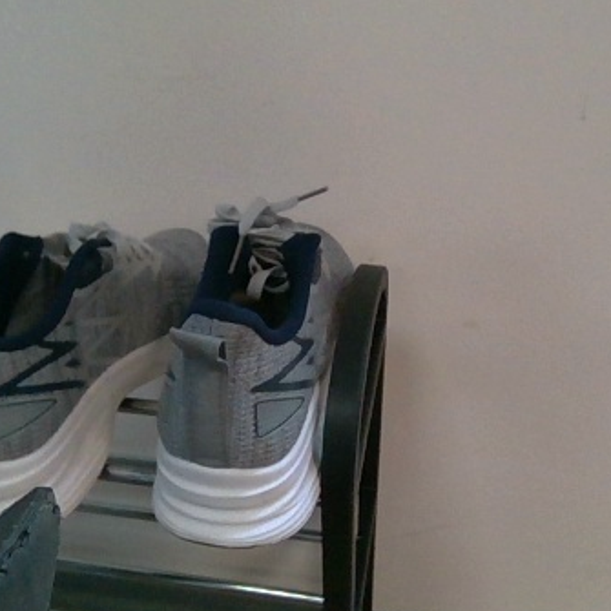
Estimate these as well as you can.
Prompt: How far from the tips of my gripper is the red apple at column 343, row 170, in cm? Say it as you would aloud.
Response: Not found.

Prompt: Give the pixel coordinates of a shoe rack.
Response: column 347, row 509

